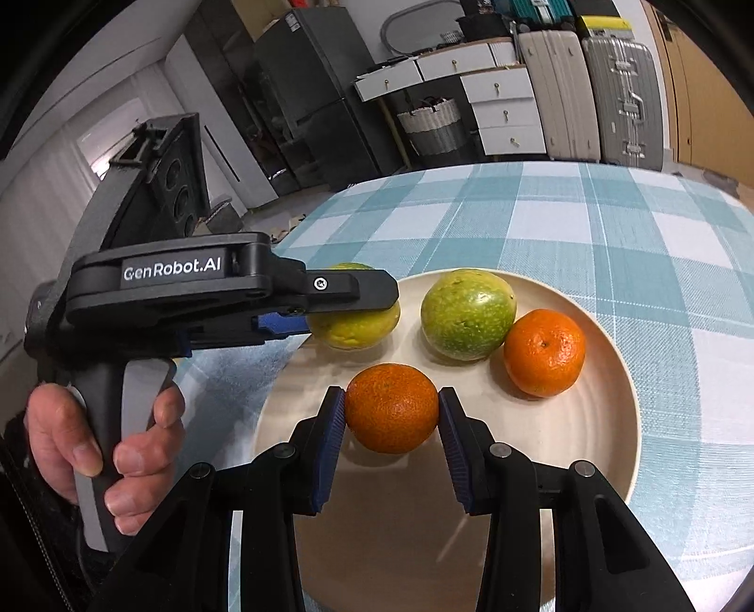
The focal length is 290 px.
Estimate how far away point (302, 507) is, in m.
0.06
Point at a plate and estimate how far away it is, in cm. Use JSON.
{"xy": [394, 543], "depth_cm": 10.9}
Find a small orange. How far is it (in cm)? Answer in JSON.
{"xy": [545, 345], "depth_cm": 11.5}
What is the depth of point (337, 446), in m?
0.10
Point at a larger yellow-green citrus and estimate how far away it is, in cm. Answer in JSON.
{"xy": [341, 330], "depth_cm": 14.1}
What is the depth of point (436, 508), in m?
0.12
